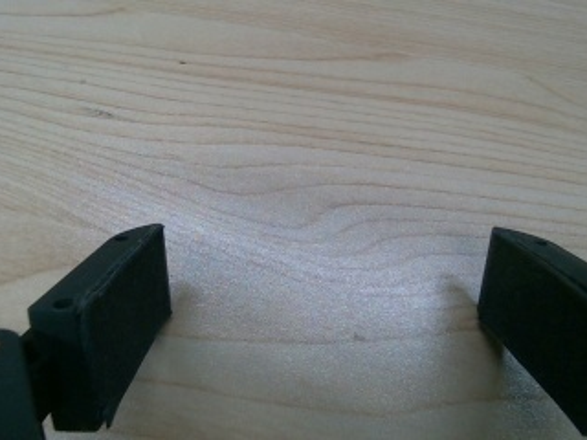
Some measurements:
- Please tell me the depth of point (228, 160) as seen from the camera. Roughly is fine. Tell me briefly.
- Somewhere near 125 millimeters.
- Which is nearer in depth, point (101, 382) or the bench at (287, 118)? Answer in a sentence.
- Point (101, 382) is closer.
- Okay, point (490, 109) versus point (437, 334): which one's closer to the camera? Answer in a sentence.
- Point (437, 334) is closer.
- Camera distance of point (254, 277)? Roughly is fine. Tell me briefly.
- Close to 107 millimeters.
